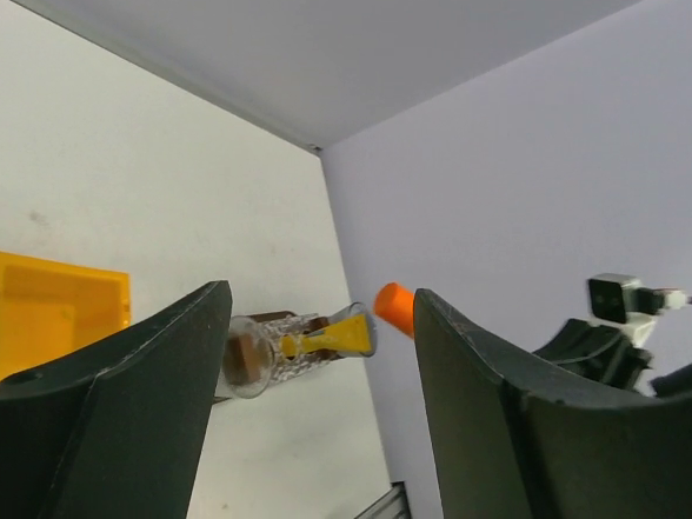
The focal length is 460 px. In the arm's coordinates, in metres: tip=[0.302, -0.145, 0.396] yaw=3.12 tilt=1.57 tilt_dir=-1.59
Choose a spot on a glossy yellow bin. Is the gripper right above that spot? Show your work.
Glossy yellow bin: pixel (46, 310)
Spot straight below the gripper: left of the image
Offset right in the image ≈ 0.059 m
Offset up in the image ≈ 0.140 m
Image right, in the arm's axes = (cos(yaw), sin(yaw)) = (cos(3.12), sin(3.12)) = (-1.000, 0.022)
Image up, in the arm's axes = (-sin(yaw), cos(yaw)) = (-0.022, -1.000)
Move = offset right · image right + offset up · image up = 0.059 · (-1.000, 0.022) + 0.140 · (-0.022, -1.000) = (-0.062, -0.139) m
New position = tip + move = (0.302, -0.145) + (-0.062, -0.139) = (0.240, -0.284) m
Distance to move = √((-0.062)² + (-0.139)²) = 0.152 m
Lined up (within 0.02 m)? 0.152 ≥ 0.02, so no
